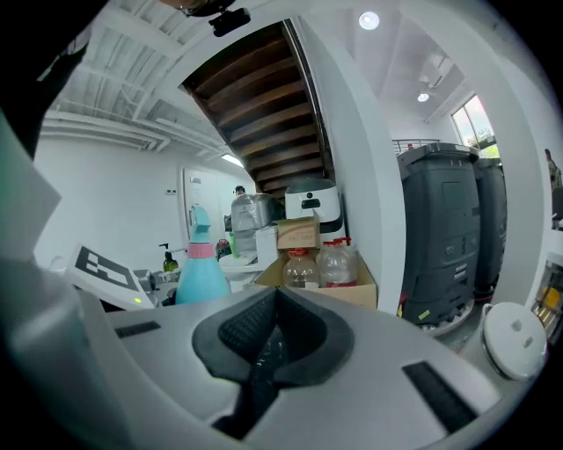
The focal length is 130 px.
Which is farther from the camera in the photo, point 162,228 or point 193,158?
point 193,158

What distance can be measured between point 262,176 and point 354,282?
2090 millimetres

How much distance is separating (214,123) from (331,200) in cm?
170.9

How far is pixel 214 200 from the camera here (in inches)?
113.75

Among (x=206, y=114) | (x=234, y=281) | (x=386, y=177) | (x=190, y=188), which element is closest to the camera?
(x=386, y=177)

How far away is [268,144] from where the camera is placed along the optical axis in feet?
5.526

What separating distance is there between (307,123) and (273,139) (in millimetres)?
505

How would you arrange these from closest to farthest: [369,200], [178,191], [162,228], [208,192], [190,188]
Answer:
[369,200]
[162,228]
[178,191]
[190,188]
[208,192]

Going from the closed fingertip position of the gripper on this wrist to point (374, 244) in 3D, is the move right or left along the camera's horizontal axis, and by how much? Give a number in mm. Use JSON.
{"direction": "right", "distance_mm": 401}

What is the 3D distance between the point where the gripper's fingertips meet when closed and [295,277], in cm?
78.9

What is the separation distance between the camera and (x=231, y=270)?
3.415 feet

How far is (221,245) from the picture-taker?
90.14 inches

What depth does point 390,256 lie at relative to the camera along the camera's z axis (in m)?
0.388

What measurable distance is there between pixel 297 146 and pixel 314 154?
0.885 feet

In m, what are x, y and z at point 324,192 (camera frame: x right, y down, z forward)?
(0.371, -0.255, 1.110)

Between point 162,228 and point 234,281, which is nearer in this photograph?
point 234,281

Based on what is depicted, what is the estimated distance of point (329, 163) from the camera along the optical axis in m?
1.985

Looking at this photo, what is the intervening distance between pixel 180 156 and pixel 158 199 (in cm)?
99.1

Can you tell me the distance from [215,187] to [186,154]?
981mm

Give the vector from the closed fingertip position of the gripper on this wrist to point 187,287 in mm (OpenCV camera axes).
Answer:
(-95, 18, 11)

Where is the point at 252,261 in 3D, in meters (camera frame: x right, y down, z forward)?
(-0.252, 0.336, 1.095)

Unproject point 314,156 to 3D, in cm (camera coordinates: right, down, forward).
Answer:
(50.9, -101.0, 189.7)

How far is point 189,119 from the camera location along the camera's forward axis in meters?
1.567

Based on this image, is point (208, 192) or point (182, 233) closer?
point (182, 233)

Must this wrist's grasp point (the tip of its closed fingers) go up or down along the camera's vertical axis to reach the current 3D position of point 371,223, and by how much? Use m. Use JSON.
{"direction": "up", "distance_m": 0.047}

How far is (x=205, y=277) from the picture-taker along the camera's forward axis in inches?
5.04

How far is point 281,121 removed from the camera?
4.571 ft
